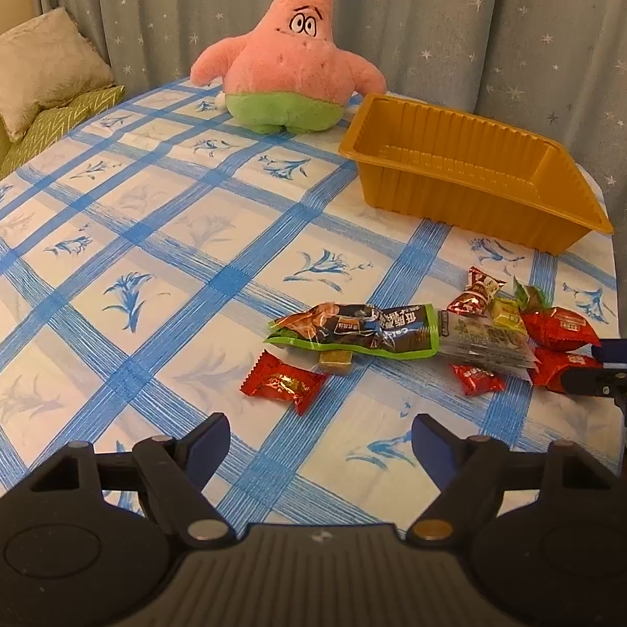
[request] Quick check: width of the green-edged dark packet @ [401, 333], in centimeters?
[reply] About 3.0 centimeters.
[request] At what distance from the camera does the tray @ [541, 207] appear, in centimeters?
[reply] About 28.4 centimeters.
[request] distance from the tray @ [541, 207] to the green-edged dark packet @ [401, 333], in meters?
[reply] About 0.182 meters.
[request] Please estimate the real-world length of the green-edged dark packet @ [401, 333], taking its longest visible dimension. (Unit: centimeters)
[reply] About 10.8 centimeters.
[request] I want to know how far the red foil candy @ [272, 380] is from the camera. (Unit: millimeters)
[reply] About 233 millimeters.
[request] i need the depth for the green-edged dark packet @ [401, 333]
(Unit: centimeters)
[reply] About 24.3 centimeters.
